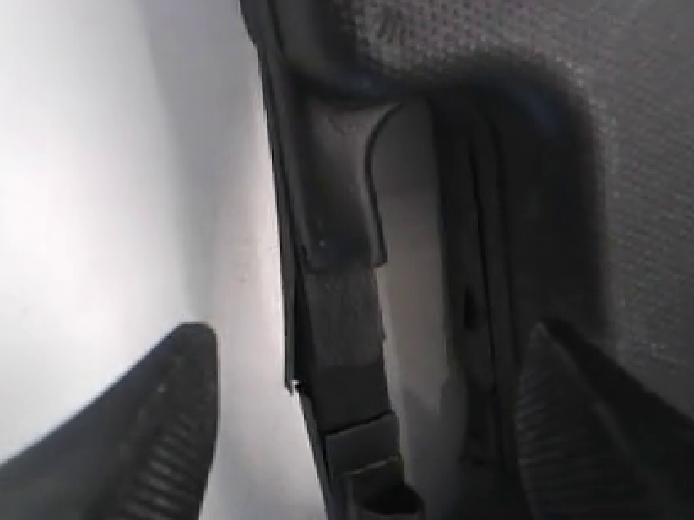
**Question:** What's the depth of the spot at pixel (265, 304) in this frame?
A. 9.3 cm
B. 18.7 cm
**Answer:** B

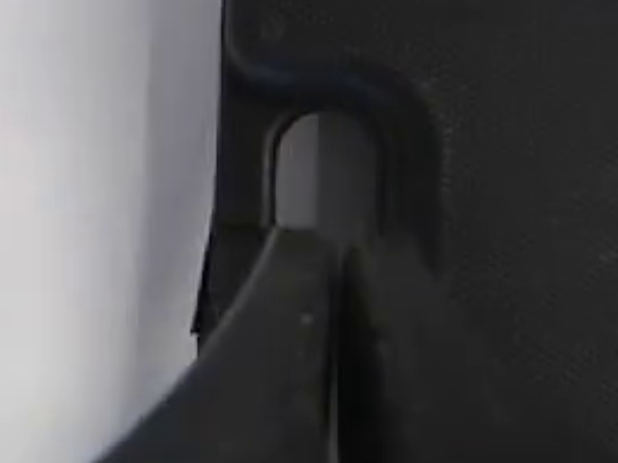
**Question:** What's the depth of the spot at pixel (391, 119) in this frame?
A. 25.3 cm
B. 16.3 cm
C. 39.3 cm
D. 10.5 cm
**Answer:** A

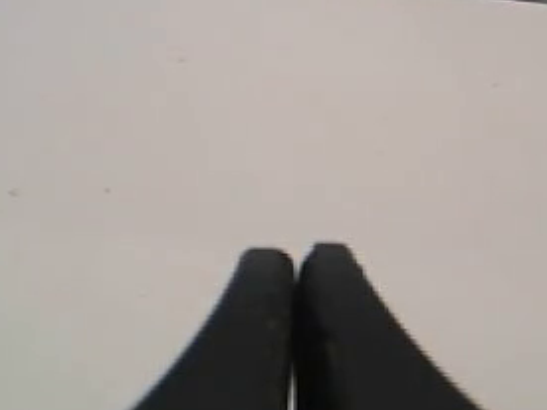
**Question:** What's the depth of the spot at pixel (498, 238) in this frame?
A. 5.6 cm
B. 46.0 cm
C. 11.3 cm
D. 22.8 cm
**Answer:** B

